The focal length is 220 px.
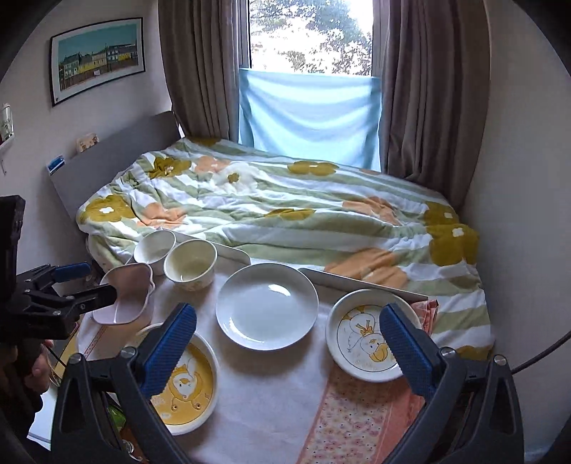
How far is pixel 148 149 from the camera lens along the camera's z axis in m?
1.169

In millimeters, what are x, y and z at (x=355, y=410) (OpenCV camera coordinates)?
(100, 242, 235)

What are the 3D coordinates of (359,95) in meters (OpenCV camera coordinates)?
(0.458, -0.924, 1.092)

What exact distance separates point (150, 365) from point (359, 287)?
360mm

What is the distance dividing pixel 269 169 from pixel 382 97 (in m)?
0.829

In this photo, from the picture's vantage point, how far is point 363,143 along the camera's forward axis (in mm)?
1286

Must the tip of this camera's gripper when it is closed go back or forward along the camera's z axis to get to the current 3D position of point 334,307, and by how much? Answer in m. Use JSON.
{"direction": "forward", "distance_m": 0.209}

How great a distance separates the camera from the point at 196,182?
1047mm

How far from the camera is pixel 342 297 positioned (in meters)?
0.351

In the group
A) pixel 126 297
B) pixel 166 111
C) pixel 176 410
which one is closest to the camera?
pixel 176 410

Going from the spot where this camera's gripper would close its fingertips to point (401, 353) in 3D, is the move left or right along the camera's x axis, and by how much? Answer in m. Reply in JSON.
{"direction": "right", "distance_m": 0.055}

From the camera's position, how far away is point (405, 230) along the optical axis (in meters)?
0.738

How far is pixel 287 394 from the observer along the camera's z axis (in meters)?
0.263

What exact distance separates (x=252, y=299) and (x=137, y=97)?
5.615 feet

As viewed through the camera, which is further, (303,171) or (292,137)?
(292,137)

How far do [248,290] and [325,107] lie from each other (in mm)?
1294

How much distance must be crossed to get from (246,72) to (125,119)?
2.987 feet

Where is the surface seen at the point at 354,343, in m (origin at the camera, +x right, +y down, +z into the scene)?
(0.111, 0.163, 0.318)

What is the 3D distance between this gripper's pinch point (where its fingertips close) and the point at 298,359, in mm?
227

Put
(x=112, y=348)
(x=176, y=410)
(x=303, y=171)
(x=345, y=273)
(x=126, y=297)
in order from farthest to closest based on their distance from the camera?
(x=303, y=171) > (x=345, y=273) > (x=126, y=297) > (x=112, y=348) > (x=176, y=410)

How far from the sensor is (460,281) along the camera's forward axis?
1.765ft

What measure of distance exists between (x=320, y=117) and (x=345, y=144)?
0.796 feet

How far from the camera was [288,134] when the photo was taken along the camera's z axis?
138.1 centimetres

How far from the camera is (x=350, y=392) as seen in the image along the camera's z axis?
0.258 metres

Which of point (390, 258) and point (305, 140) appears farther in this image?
point (305, 140)

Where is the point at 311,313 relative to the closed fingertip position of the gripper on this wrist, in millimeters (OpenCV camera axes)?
(41, 83, 229)
